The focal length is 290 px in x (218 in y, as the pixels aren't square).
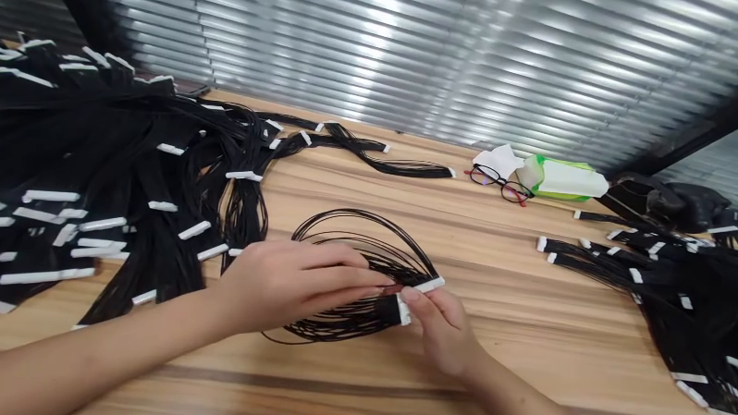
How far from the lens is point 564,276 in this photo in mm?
404

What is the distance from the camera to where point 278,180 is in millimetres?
428

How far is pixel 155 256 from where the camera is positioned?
302 millimetres

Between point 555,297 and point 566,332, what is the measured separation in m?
0.054

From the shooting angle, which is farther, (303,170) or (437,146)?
(437,146)

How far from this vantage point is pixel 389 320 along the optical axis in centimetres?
22.7

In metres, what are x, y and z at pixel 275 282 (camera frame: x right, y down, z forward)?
(-0.057, 0.061, 0.184)

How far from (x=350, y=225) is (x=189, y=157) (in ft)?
0.890

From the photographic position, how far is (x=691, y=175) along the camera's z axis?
67.8 cm

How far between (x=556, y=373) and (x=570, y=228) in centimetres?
30.1

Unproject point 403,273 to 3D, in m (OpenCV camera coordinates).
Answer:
(0.028, 0.071, 0.235)

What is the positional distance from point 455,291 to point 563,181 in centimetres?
34.5

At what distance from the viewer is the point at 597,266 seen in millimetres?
429

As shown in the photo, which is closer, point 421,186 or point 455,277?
point 455,277

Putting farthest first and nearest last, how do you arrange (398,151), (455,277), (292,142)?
(398,151), (292,142), (455,277)

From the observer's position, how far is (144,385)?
0.242m

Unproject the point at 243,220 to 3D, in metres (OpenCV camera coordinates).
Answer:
(-0.151, 0.021, 0.361)

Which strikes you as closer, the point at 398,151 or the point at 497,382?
the point at 497,382

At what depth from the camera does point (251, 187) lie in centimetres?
39.4

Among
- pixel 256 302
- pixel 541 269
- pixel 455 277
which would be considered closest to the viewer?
pixel 256 302

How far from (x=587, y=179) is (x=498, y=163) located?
6.33 inches

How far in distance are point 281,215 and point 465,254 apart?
260 mm

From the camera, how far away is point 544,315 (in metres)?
0.353
